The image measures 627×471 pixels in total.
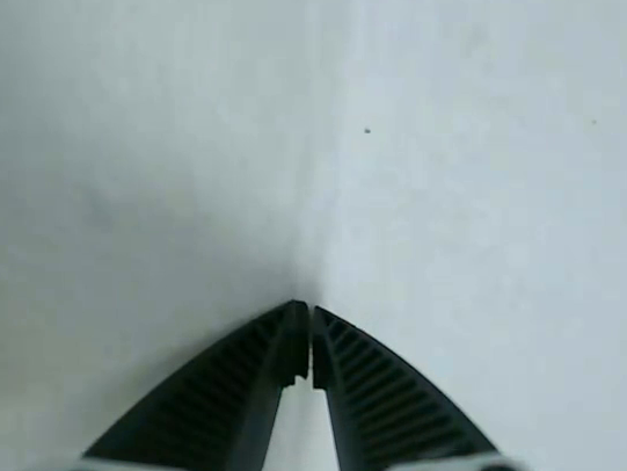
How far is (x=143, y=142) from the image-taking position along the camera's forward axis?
10.8 centimetres

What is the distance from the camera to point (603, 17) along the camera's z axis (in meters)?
0.118

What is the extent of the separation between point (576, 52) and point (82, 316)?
0.125m

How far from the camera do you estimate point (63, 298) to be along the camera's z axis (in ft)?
0.371

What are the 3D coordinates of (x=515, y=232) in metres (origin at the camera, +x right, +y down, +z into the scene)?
(0.050, -0.001, 0.127)

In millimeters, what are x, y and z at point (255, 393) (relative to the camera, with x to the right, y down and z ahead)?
(-11, 30, 99)

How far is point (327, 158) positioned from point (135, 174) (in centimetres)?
4.0

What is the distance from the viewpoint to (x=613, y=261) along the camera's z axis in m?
0.134

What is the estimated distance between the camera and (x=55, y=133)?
105 mm

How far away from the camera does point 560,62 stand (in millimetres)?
119

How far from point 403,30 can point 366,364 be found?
0.070 metres

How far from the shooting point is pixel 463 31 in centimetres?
11.4

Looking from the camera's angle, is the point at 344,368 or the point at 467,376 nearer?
the point at 344,368

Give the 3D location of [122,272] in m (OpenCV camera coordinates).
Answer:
(-0.041, 0.008, 0.114)

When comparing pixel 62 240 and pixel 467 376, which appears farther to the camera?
pixel 467 376

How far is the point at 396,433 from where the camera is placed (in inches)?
3.41

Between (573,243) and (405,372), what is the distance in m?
0.062

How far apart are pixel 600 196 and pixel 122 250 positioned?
0.114 metres

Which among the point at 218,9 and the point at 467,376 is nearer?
the point at 218,9

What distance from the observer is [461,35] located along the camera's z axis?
11.4cm
